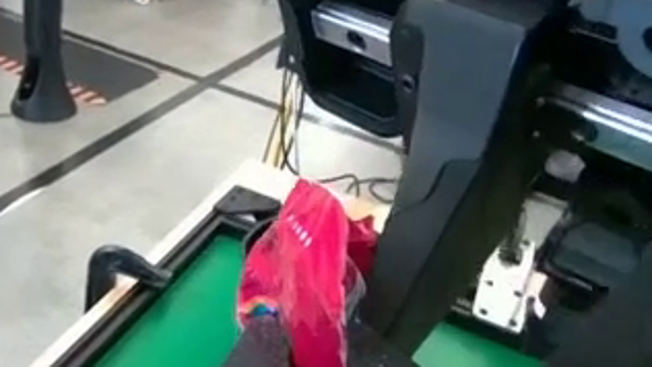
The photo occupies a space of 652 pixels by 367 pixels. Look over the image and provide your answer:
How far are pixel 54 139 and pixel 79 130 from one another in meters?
0.114

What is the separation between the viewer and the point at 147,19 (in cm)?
377.1

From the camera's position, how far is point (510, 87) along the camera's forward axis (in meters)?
0.132

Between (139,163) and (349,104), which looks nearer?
(349,104)

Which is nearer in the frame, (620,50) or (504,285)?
(620,50)

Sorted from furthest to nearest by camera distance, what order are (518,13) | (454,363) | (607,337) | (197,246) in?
(197,246) > (454,363) > (518,13) > (607,337)

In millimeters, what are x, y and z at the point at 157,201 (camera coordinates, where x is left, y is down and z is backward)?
(571, 59, -2220)

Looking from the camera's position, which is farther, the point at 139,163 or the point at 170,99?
the point at 170,99

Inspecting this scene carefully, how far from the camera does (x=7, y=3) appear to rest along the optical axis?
3539mm

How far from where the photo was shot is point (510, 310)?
69.6 centimetres

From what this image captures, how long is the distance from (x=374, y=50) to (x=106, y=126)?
259.3 cm

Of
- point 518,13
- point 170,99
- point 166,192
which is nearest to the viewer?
point 518,13

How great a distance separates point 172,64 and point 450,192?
3264 mm

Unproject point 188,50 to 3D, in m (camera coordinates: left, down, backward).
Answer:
(0.713, -0.683, -3.449)

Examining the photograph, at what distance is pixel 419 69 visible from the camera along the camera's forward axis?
144mm

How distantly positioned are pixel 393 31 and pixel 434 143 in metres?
0.027

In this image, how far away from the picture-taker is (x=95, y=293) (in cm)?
62.4

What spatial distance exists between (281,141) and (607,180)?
1.106 m

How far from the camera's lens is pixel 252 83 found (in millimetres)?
3263

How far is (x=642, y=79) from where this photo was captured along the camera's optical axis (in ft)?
0.456

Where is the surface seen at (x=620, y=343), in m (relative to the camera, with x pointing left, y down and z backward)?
(-0.046, 0.025, -0.108)

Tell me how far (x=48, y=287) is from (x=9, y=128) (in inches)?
37.67

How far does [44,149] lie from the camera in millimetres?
2354
